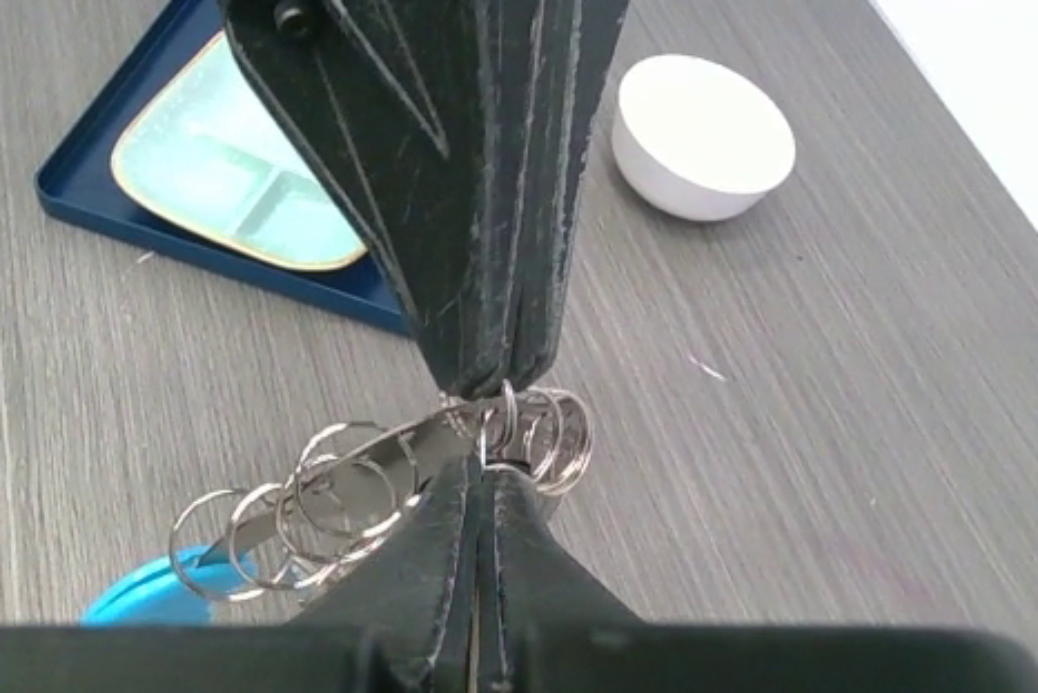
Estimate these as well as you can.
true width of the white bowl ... 104 millimetres.
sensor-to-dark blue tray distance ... 429 millimetres.
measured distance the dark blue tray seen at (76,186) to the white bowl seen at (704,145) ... 358 millimetres.
